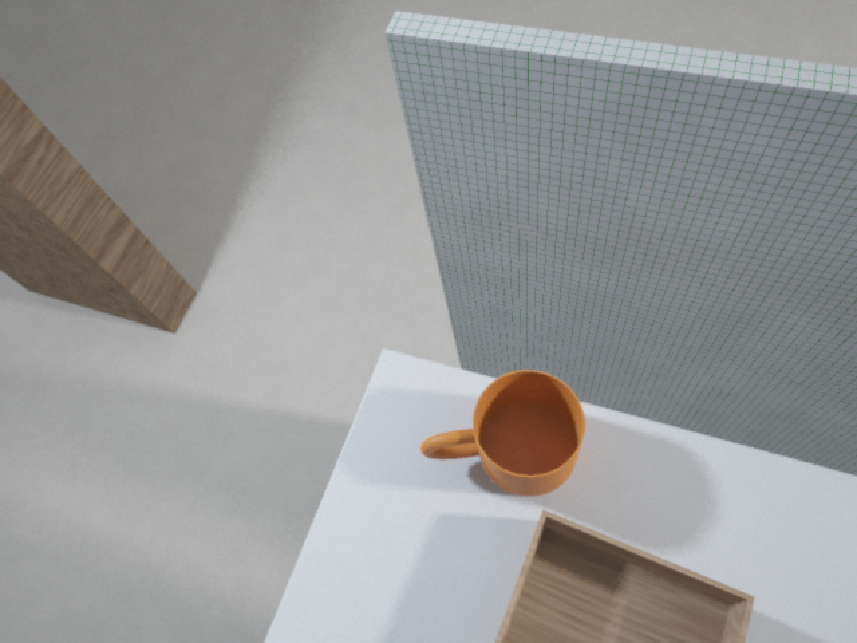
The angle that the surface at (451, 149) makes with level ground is 90 degrees.
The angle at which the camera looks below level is 62 degrees.
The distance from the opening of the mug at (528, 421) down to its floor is 2.1 in.
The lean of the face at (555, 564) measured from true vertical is 90 degrees.
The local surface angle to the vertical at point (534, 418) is 90 degrees.
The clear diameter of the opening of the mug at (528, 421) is 2.8 in.
